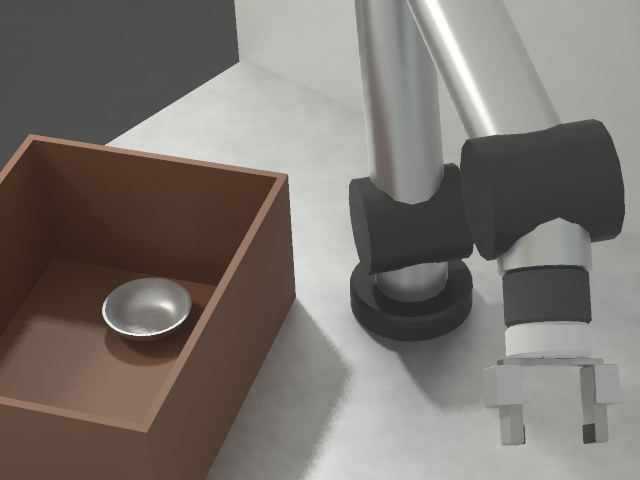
Operator: The surface at (x=454, y=48) and the surface at (x=452, y=285): how much farther off is the second one in m? Return JSON.
Robot: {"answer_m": 0.4}
Operator: Measure the bowl @ (x=147, y=308) to the surface at (x=421, y=208), straight line. (in m) Return JSON.
Robot: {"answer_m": 0.3}
Operator: Please identify which of the surface at (x=455, y=120) and the surface at (x=215, y=325) is nearest the camera. Return JSON.
Robot: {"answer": "surface at (x=215, y=325)"}
Operator: How far is the bowl @ (x=147, y=308) from where the picture was taken in m? Return JSON.
Robot: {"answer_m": 2.0}
Operator: Distance from camera to the surface at (x=421, y=208): does it exceed 0.98 meters? Return JSON.
Robot: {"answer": true}
Operator: Measure the surface at (x=454, y=48) to the surface at (x=215, y=325), straight line. (in m) Return JSON.
Robot: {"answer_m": 0.4}
Operator: Check whether the distance from the camera to the surface at (x=547, y=59) is below 3 meters. Return JSON.
Robot: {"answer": true}
